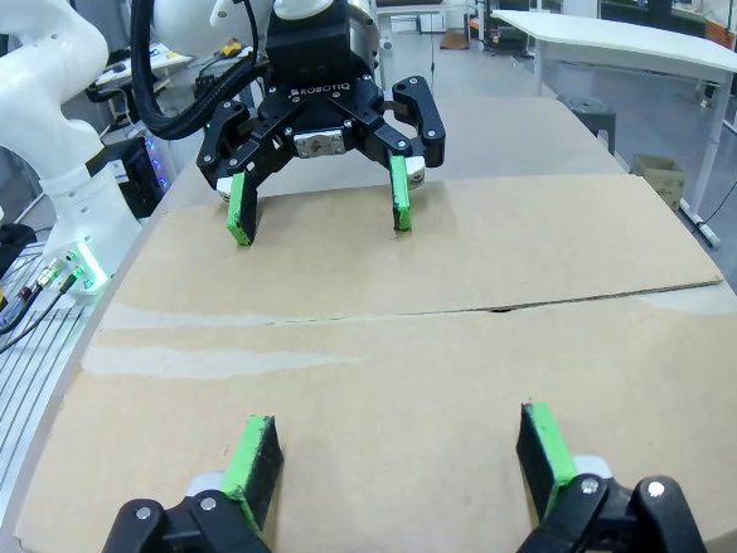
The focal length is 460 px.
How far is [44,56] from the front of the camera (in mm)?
422

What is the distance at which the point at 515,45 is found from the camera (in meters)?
3.73

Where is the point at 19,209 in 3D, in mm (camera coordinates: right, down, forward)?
(-2343, -466, 2405)

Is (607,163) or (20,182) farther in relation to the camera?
(20,182)

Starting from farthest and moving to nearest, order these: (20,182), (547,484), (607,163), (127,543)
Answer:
(20,182)
(607,163)
(547,484)
(127,543)

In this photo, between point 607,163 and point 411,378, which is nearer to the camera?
point 411,378

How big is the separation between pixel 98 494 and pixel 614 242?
0.27 meters

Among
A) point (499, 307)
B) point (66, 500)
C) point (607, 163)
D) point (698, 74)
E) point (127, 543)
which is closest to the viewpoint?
point (127, 543)

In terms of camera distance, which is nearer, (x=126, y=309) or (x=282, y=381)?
(x=282, y=381)

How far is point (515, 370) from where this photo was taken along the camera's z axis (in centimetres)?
16.3

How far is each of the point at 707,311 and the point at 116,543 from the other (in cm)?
23.8

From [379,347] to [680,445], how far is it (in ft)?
0.40

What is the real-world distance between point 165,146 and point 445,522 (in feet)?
7.12

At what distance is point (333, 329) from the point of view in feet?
0.62

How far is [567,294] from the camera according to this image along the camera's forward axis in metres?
0.19

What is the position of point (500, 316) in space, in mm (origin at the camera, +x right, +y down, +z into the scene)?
(55, 17, 185)

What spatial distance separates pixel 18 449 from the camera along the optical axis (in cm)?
41.3

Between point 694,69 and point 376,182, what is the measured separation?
131.3 centimetres

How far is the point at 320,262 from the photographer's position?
0.742ft

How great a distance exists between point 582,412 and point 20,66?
2.077 feet

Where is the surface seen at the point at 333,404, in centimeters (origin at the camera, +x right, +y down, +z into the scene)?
(-1.3, 4.7, 16.1)

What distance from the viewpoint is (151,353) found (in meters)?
0.19

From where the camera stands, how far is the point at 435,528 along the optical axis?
0.397 ft
